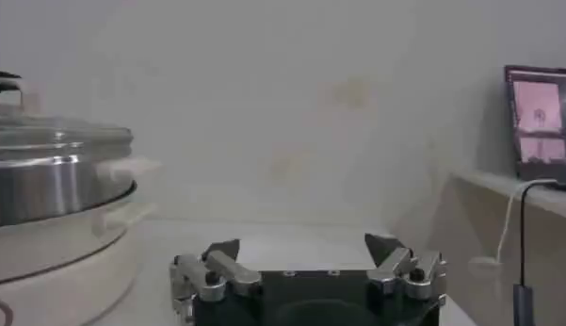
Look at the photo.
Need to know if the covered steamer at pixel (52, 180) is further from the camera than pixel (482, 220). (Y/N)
N
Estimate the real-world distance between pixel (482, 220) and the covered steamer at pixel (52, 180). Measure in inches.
34.7 in
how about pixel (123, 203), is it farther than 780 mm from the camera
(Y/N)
N
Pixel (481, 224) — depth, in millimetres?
768 mm
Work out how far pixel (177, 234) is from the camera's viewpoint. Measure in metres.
0.653 m
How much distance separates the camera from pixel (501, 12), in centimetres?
69.2 cm
